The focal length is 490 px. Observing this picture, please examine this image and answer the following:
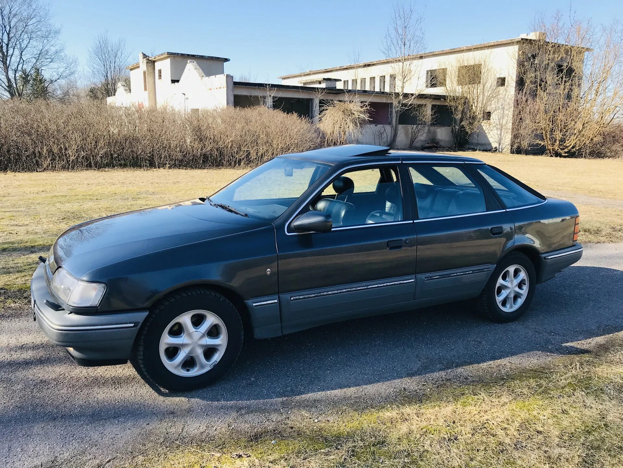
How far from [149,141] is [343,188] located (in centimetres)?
1900

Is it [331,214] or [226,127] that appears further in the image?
[226,127]

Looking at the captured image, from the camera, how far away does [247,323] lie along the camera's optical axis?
3730 mm

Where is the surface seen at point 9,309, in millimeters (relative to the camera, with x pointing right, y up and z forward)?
(-2955, -736, 4824)

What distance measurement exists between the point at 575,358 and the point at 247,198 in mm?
3092

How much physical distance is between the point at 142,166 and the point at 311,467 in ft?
68.1

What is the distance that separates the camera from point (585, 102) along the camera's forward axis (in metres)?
33.5

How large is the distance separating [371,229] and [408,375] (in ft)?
3.84

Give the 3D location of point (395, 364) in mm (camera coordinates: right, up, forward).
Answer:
(667, -1034, 3918)

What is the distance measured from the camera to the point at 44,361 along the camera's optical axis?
382cm

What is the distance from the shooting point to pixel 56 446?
2797mm

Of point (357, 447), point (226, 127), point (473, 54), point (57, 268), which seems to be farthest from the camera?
point (473, 54)

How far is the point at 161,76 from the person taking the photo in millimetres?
40125

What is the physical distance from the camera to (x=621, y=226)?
9.68 m

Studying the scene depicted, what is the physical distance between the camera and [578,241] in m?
8.45

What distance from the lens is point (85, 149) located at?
20.2 meters

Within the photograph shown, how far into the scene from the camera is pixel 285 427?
3016 mm

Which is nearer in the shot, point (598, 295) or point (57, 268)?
point (57, 268)

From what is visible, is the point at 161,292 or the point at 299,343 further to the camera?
the point at 299,343

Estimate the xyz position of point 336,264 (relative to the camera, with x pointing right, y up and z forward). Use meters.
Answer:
(0.20, -0.24, 3.82)

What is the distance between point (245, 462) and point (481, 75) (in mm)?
39781

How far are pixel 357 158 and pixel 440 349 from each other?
1791mm

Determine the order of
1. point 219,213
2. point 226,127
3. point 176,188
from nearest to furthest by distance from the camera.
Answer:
point 219,213 < point 176,188 < point 226,127
